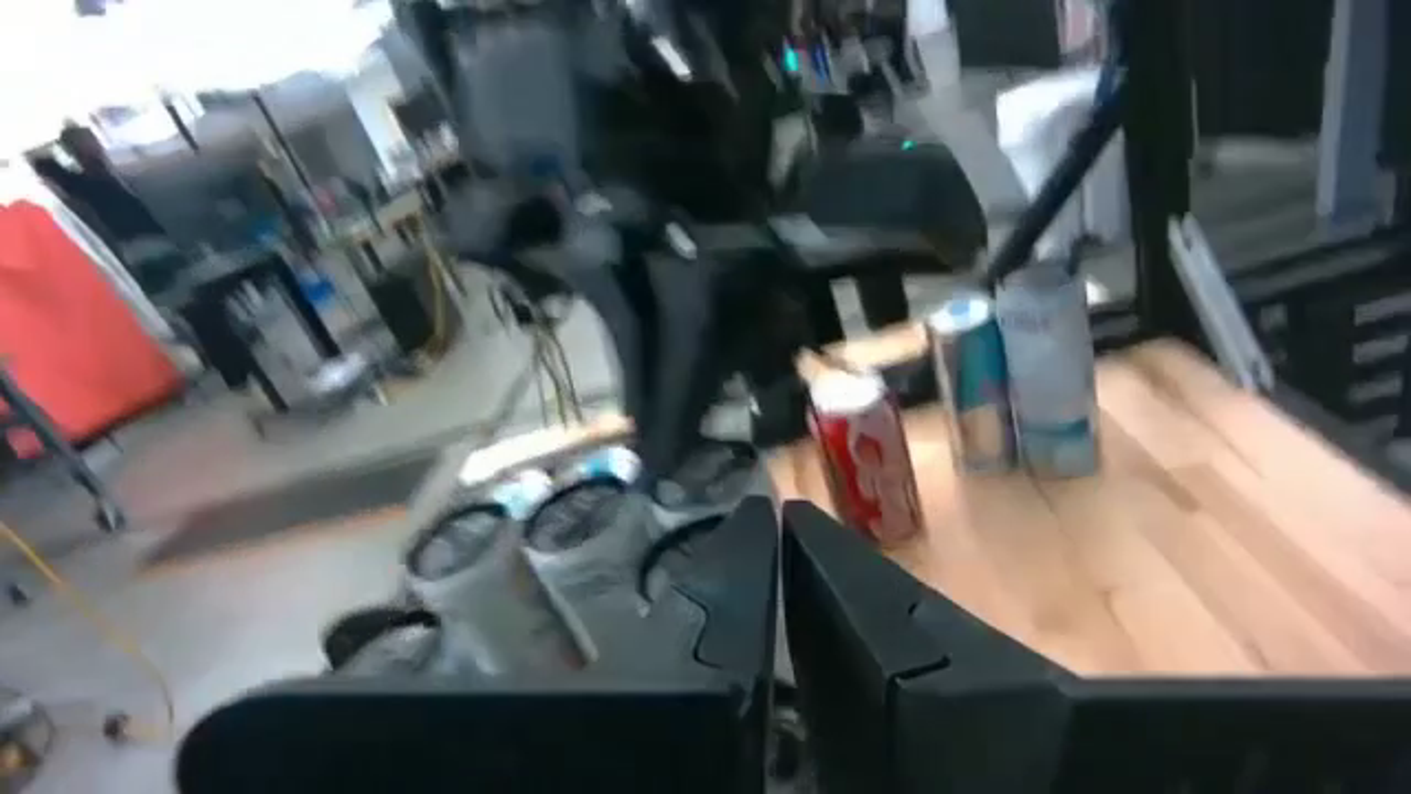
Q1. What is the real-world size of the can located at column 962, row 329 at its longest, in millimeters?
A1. Best guess, 139 mm.

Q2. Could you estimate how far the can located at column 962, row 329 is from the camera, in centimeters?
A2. Roughly 51.1 cm from the viewpoint.

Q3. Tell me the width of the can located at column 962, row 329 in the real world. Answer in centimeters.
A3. Maybe 4.9 cm.

